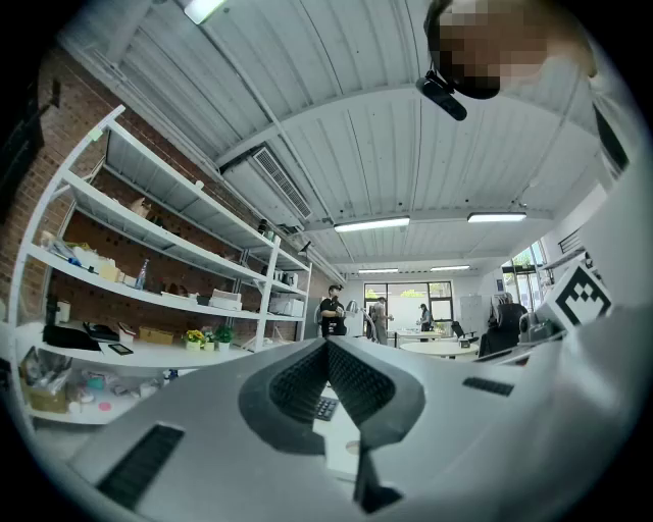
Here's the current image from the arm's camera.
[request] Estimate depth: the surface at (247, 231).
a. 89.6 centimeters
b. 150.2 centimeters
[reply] b
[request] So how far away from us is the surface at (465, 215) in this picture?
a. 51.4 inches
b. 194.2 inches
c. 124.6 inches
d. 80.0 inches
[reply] d
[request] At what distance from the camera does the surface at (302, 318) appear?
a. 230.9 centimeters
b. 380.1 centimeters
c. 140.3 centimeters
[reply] a
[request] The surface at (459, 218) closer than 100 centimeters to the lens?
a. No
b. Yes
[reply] a
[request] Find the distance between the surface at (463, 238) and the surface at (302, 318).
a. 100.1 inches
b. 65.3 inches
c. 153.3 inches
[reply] c
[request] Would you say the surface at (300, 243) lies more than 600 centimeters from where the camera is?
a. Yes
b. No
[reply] b
